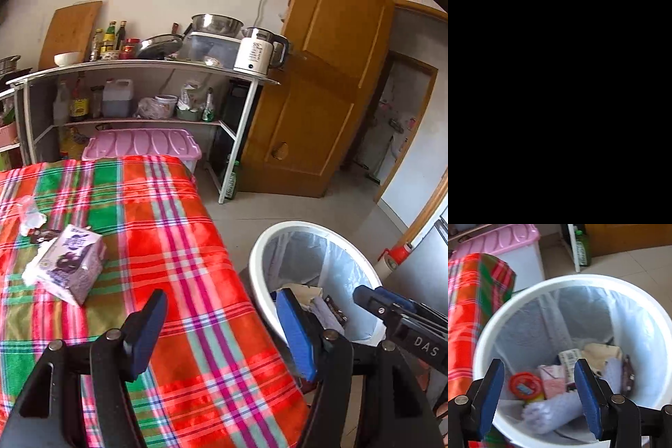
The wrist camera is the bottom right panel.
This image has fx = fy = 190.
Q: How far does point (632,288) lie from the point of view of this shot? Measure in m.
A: 0.24 meters or so.
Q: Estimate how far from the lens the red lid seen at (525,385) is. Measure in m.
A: I'd estimate 0.25 meters.
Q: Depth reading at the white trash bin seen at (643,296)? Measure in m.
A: I'd say 0.23 meters.
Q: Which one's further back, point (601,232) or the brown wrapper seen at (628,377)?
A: Point (601,232).
